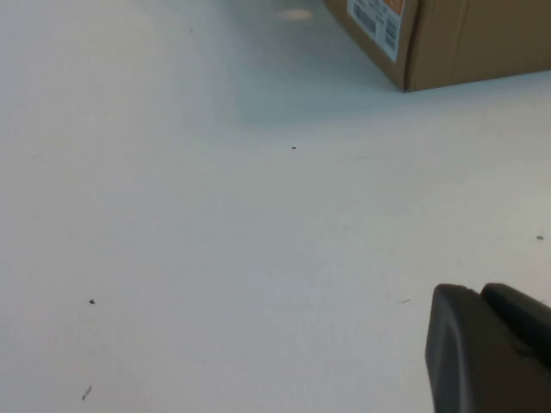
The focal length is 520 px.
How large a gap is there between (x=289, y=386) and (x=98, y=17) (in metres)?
0.45

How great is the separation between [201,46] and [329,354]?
34.1 cm

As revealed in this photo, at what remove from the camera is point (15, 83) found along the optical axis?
1.450 feet

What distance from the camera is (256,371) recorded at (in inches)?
9.46

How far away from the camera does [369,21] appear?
1.463 feet

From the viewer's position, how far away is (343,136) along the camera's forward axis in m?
0.38

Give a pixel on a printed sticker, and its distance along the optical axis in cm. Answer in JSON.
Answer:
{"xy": [374, 17], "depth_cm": 43.5}

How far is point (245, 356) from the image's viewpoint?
24.6 centimetres

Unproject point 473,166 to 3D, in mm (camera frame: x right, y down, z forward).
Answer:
(133, -34, 347)

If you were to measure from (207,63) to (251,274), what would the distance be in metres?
0.25

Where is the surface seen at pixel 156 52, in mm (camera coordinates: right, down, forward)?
(-106, -151, 478)

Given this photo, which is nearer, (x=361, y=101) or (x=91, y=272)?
(x=91, y=272)

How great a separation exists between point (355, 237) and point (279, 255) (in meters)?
0.05

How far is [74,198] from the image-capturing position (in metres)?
0.33

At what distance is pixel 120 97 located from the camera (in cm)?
42.1

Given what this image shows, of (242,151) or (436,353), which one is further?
(242,151)

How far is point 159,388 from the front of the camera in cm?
23.5

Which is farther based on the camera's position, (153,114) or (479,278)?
(153,114)
